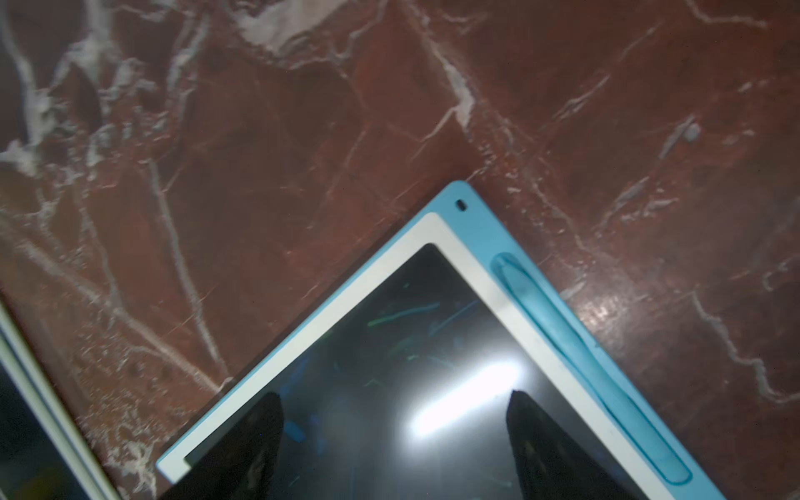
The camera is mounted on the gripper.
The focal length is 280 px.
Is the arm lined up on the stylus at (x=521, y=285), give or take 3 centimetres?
nope
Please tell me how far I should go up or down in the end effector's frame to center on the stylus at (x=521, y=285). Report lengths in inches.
The up/down offset of the stylus at (x=521, y=285) from the tool axis, in the gripper frame, is 0.9 inches up.
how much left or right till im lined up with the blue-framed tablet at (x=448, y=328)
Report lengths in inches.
For the blue-framed tablet at (x=448, y=328): 1.0 inches to the right.
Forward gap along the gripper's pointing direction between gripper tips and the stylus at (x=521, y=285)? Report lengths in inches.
The stylus at (x=521, y=285): 1.4 inches.
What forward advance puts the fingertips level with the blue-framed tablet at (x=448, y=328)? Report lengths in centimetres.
3.8 centimetres in the pointing direction.
